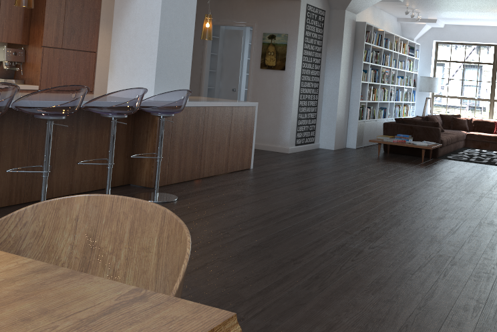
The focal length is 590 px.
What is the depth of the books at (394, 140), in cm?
1041.7
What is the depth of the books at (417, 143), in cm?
1025.0
